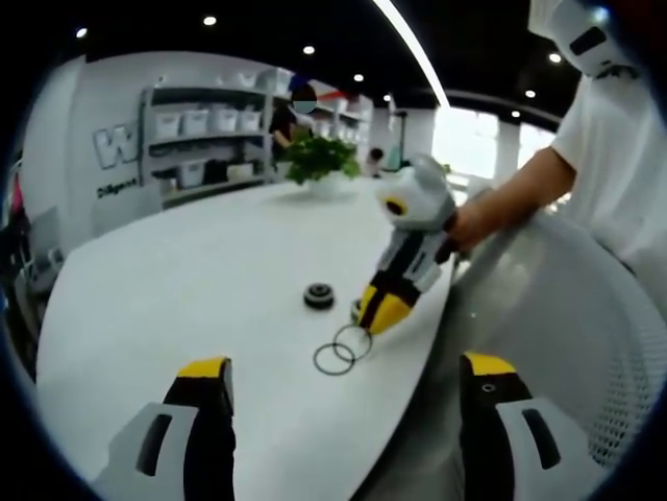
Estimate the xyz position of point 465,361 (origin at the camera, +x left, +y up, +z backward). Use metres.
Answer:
(-0.065, -0.055, -0.094)

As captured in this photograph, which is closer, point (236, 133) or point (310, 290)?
point (310, 290)

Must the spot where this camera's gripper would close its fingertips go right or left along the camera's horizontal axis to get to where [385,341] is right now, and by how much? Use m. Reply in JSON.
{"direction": "right", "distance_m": 0.049}

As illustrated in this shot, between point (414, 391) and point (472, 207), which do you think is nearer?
point (414, 391)

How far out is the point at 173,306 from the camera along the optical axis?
0.266m

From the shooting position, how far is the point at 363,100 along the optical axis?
387.4 centimetres

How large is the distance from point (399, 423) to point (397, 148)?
2.356m

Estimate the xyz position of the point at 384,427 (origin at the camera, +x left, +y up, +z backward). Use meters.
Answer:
(-0.038, -0.150, -0.150)

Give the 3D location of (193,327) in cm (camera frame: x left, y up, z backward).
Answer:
(19.6, -9.4, -23.8)

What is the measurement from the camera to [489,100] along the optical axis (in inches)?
117.88

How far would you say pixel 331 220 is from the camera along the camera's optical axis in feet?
2.202

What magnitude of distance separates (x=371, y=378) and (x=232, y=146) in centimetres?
308.5

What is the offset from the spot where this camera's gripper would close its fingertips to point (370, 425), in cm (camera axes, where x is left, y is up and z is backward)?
(-2.3, -9.0, -3.7)

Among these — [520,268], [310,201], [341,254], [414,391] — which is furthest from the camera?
[310,201]

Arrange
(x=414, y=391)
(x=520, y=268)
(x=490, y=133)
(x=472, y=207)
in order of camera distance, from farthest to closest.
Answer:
(x=490, y=133)
(x=472, y=207)
(x=520, y=268)
(x=414, y=391)

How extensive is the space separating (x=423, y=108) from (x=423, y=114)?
177 millimetres

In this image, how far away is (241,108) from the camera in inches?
85.54

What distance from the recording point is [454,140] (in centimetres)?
419.5

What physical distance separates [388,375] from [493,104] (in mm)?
5951

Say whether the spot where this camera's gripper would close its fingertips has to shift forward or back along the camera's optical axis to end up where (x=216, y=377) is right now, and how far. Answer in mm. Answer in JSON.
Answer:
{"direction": "back", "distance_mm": 39}

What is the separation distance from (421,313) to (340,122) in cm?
414.4

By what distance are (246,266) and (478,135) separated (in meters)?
5.577

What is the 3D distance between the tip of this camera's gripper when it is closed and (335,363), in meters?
0.116

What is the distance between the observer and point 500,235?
0.967 feet

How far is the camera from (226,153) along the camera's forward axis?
239.1 cm

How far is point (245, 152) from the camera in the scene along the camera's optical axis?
2.620 metres

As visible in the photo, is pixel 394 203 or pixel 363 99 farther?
pixel 363 99
